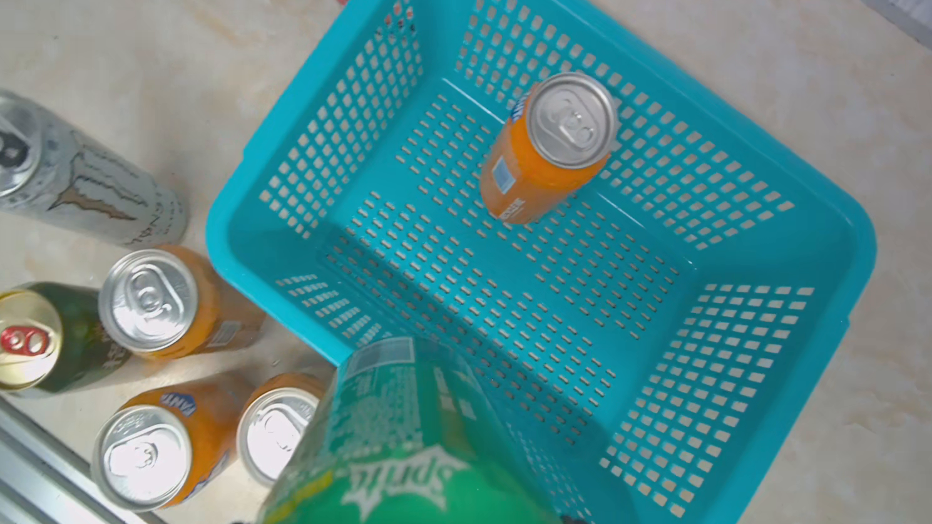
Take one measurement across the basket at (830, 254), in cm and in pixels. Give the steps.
Physical size ≈ 35.5 cm
Opposite edges: (302, 68), (794, 422)
Size in pixels = √((794 − 302)² + (422 − 68)²) = 606 px
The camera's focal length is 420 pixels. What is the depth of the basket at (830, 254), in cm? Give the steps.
Depth = focal length × physical size / size in pixels = 420 × 35.5 / 606 = 24.6 cm
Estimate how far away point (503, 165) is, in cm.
28.3
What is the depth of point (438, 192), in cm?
35.8
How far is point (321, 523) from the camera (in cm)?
6.1
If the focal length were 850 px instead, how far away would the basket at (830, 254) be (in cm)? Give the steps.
Depth = focal length × physical size / size in pixels = 850 × 35.5 / 606 = 49.8 cm
